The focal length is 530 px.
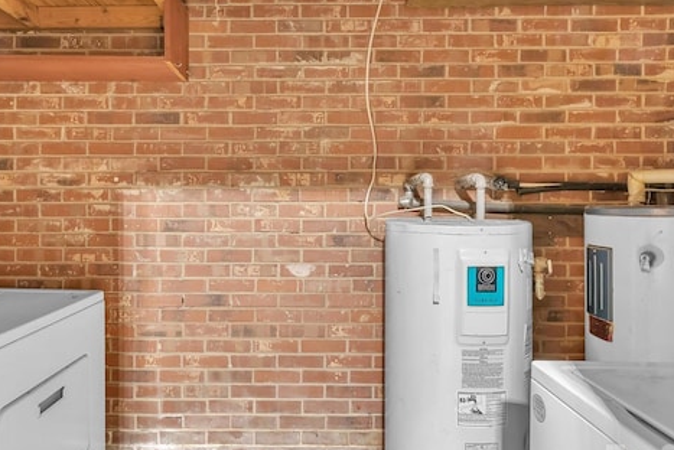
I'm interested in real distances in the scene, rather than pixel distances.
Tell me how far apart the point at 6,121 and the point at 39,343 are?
1198mm

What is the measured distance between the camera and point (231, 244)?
234 cm

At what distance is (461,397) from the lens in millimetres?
1895

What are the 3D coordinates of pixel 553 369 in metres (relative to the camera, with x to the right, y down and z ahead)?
(0.50, 0.34, 1.29)

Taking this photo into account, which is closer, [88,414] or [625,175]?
[88,414]

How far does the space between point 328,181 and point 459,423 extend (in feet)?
3.62

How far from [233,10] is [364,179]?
3.10 feet

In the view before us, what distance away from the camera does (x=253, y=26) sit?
2.33 metres

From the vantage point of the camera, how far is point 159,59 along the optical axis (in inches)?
77.8

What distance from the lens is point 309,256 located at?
93.2 inches

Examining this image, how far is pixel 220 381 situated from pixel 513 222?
140 cm

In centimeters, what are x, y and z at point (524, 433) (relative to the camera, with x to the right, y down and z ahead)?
(64, 72, 192)

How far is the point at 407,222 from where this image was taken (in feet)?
6.53

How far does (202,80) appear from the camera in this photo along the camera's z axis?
2.32m

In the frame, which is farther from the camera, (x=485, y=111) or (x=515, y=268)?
(x=485, y=111)

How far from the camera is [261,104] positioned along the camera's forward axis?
7.70ft

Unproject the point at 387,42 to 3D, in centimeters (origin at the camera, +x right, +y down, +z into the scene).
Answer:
(22, -80, 237)

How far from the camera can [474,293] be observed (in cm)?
187

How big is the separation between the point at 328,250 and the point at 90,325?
1023mm

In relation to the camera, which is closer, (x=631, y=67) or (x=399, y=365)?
(x=399, y=365)

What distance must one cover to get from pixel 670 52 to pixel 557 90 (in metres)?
0.51
